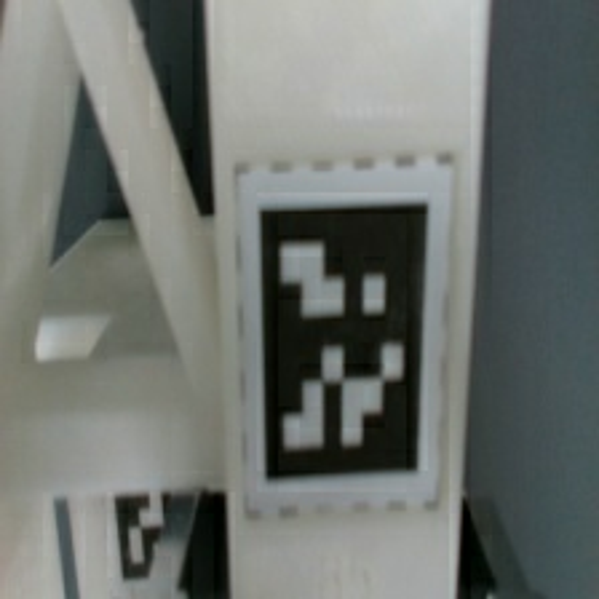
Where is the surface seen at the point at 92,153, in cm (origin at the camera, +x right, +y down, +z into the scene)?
(-8.7, -3.3, 17.5)

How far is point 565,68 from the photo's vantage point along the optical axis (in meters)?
0.179

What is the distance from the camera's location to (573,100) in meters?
0.181

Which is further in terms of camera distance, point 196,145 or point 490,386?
point 490,386

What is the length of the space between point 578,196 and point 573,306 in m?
0.029

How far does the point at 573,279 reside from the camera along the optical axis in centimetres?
19.6

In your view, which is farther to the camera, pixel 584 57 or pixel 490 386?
pixel 490 386

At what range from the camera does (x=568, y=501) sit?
21.7cm

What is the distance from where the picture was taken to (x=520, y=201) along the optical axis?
18.8 centimetres

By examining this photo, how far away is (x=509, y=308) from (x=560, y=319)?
2.5cm

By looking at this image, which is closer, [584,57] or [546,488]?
[584,57]

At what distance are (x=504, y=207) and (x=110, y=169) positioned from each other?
17.0cm

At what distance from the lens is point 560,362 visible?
20.3 centimetres

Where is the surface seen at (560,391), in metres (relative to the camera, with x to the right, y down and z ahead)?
(0.125, 0.027, 0.206)

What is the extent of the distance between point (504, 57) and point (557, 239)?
0.179 ft

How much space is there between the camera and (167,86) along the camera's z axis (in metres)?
0.169

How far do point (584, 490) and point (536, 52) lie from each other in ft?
0.425

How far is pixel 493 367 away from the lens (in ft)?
0.660

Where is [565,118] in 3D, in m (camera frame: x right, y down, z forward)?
(0.113, -0.043, 0.182)

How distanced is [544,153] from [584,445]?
0.294 ft

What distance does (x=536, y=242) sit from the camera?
0.628 ft
